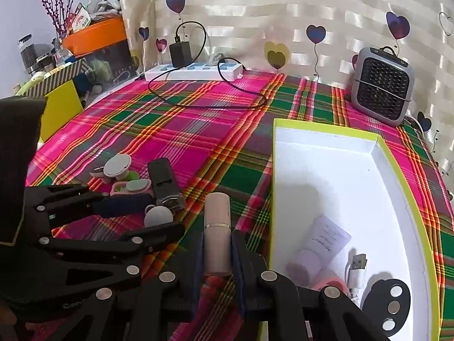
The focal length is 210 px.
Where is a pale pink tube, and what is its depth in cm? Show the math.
Location: (217, 228)
Endpoints: (204, 234), (230, 234)
Size in pixels = 230 - 204 = 26 px
Actual size ~ 1.5 cm
Distance from the camera = focal length * actual size / size in pixels = 210 * 1.5 / 26 = 12.1 cm
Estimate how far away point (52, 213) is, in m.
0.118
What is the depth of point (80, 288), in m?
0.075
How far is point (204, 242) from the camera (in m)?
0.115
